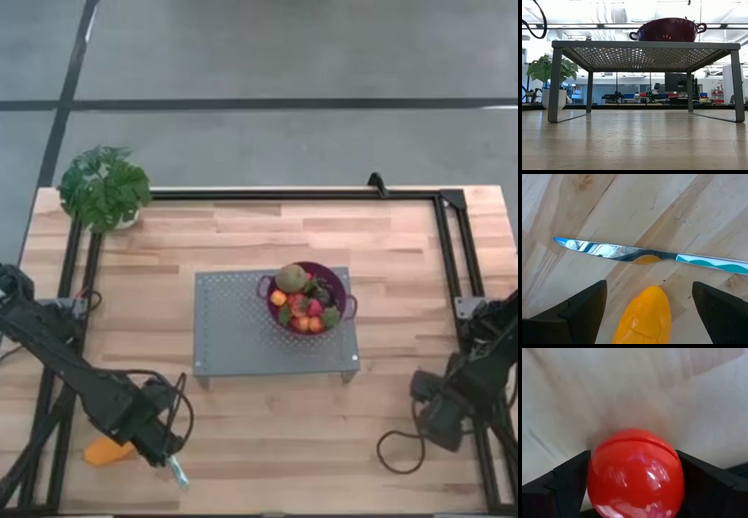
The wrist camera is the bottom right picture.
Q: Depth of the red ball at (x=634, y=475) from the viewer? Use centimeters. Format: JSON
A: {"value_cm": 7.3}
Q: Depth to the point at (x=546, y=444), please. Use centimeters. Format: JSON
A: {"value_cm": 9.6}
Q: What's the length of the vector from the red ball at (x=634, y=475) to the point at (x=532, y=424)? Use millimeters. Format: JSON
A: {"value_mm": 69}
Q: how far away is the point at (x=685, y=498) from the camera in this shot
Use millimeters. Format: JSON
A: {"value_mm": 92}
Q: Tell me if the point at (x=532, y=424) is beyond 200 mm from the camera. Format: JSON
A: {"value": false}
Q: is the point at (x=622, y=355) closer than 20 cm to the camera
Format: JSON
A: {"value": true}
